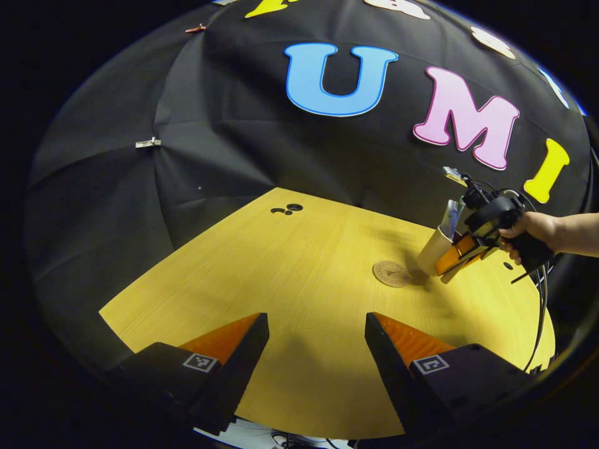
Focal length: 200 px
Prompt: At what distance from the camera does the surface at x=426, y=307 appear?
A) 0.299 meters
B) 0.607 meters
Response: A) 0.299 meters

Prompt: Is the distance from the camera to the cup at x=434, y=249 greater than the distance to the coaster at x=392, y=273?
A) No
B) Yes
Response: A) No

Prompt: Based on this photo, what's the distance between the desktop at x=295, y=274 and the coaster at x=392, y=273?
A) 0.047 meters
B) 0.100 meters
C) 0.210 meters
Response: C) 0.210 meters

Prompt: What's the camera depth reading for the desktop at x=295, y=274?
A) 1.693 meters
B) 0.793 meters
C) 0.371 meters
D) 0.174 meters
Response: C) 0.371 meters

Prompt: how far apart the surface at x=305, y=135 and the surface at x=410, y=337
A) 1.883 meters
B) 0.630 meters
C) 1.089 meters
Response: B) 0.630 meters

